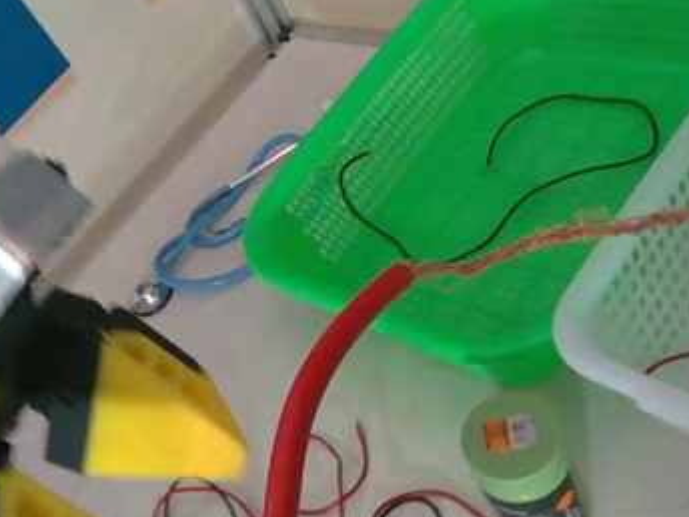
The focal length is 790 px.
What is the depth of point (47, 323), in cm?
26.2
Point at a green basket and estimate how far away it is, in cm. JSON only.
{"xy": [625, 13], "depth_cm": 61.1}
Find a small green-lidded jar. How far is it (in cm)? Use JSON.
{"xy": [513, 437], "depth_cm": 38.3}
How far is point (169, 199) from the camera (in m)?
0.816
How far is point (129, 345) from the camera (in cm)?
26.8
